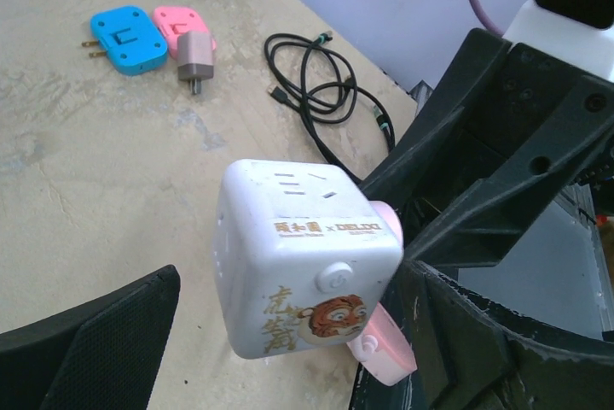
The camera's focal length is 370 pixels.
### If the white cube socket were moved to the other side of the pink USB plug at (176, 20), which way would it travel in the picture, right or left?
Left.

### Which should a helper touch first if told to work through the objects from left to right in this photo, the white cube socket or the pink USB plug?
The pink USB plug.

### Trimming the image upward from its lower edge, which of the pink USB plug or the white cube socket is the first to be trimmed off?
The white cube socket.

### Does the pink USB plug fail to be farther from the lens than the white cube socket?
No.

### Suppose the image is mirrored top-to-bottom; is the pink USB plug then positioned higher in it than the white cube socket?
No.

### If the arm drove the camera straight at either of the pink USB plug or the white cube socket at the same speed, which would leave more time to stop before impact?
The pink USB plug.

